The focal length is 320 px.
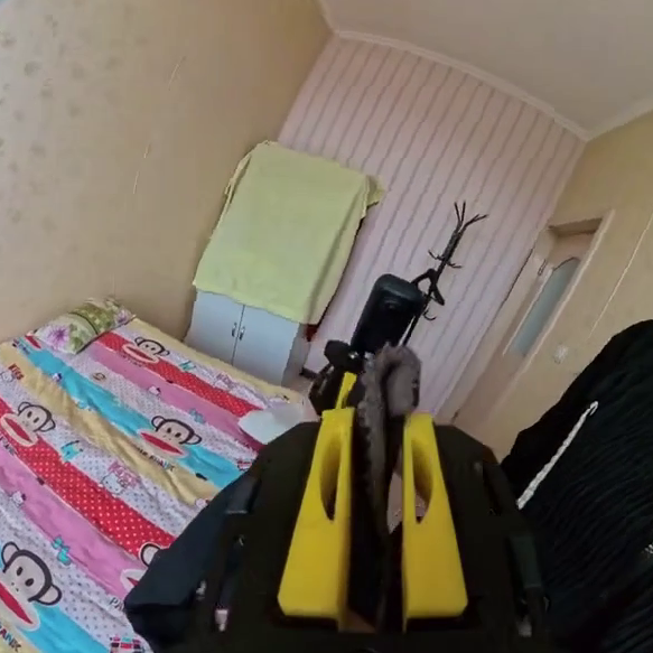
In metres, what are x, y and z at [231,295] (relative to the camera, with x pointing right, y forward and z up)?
(-0.804, 2.685, 0.286)

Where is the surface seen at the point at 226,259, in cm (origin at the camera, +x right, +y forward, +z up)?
(-83.6, 265.1, 58.5)

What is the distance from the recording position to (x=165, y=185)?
6.391ft

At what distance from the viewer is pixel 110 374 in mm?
1273

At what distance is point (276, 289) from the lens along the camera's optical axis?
262.6 cm

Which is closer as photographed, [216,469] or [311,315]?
[216,469]

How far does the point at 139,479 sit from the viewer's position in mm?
843

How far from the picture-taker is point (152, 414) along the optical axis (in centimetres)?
115.5

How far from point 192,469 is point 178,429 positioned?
0.711ft

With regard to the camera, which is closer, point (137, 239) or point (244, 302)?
point (137, 239)

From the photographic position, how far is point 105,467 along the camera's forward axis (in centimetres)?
82.6

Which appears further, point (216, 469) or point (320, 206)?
point (320, 206)

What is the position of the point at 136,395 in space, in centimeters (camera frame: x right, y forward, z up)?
(-82.6, 122.2, -24.3)

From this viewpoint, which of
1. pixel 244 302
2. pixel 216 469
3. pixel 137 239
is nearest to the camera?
pixel 216 469

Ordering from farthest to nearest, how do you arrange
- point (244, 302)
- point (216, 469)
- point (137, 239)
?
1. point (244, 302)
2. point (137, 239)
3. point (216, 469)

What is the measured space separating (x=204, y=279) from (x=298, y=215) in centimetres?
94.0

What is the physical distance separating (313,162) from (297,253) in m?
0.768

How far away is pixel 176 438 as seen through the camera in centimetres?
108.5

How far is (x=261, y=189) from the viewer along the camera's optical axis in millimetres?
2563

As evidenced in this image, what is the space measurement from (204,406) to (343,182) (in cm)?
201.0

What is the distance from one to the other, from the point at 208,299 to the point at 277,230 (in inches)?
32.56

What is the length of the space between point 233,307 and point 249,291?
0.205 metres

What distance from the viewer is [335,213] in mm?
2517
